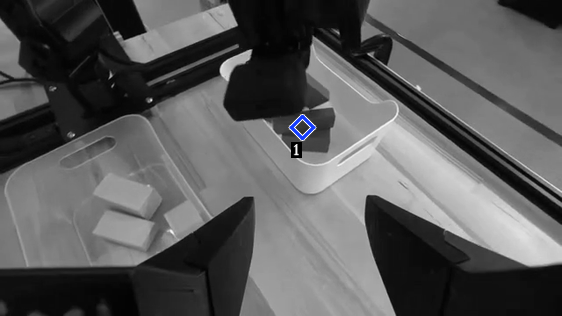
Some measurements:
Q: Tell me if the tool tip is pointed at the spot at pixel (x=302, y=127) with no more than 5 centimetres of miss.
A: Yes.
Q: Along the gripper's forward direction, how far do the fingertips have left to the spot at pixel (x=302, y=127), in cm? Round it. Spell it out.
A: Twenty-five centimetres.
